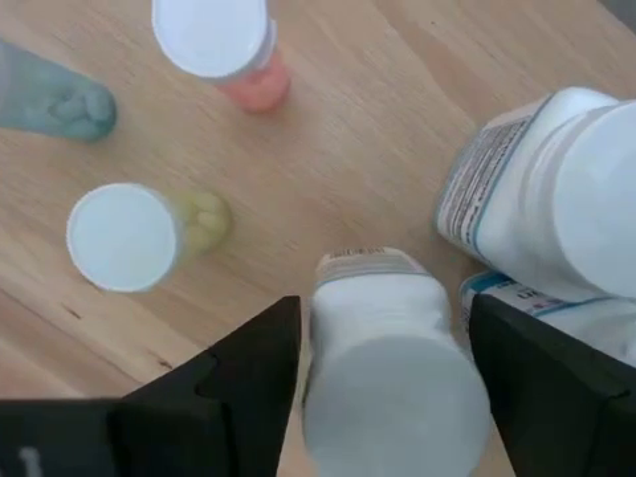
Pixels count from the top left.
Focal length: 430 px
Question: Is it the case that the surface at (314, 58) lies farther from the camera than the surface at (555, 354)?
Answer: yes

Question: How far apart are the surface at (555, 354) and the surface at (194, 178) in real space, point to point? Report lengths in centimetres.
Answer: roughly 13.4 centimeters

Question: Estimate how far from the lens the surface at (436, 29) is. Report lengths in centimetres.
Answer: roughly 15.2 centimeters

Question: Please report the distance between the lens and the surface at (223, 146). Report lengths in centimetres.
Answer: roughly 16.1 centimeters

Question: Which of these is closer to the viewer: the surface at (321, 433) or the surface at (194, 178)?
Answer: the surface at (321, 433)

Question: what depth is the surface at (477, 131) at
Report lengths in centimetres.
Answer: roughly 15.4 centimeters

